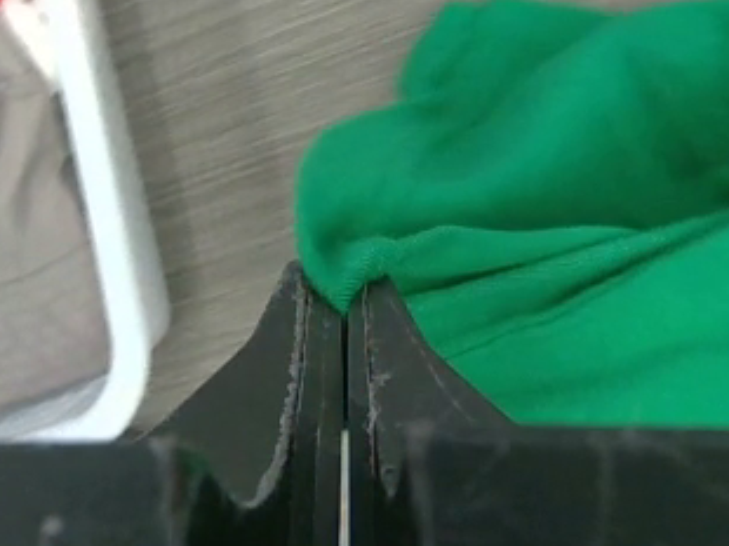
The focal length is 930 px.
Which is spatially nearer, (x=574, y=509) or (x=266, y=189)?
(x=574, y=509)

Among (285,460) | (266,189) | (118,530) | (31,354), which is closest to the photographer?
(118,530)

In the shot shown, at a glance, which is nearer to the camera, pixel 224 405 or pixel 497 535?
pixel 497 535

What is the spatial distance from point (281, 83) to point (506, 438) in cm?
39.9

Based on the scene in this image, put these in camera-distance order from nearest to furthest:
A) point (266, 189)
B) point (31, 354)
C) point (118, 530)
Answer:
point (118, 530)
point (31, 354)
point (266, 189)

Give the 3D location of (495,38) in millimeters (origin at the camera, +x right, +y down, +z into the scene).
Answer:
(51, -91, 351)

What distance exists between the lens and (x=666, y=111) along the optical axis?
0.302 metres

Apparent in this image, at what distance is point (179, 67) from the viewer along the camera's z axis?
43.3 centimetres

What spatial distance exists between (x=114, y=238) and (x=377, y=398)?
25.1 cm

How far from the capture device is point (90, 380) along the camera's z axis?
1.296ft

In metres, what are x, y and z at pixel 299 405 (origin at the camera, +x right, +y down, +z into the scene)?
(-0.006, 0.013, 0.090)

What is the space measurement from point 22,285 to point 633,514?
38.0 centimetres

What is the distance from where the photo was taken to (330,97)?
0.416 m

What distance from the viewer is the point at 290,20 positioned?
42.0cm

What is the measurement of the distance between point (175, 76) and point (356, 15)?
92mm

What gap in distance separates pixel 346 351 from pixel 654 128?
224mm

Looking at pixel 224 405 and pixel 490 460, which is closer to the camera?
pixel 490 460

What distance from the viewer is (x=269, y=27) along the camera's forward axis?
423mm

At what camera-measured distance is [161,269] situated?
433 mm

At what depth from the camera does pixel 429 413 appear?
88 mm

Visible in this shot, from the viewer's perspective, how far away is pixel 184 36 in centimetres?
43.2

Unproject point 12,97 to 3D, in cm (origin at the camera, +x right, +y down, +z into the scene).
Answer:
(-14.0, -7.0, 36.2)

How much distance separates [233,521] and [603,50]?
0.953ft
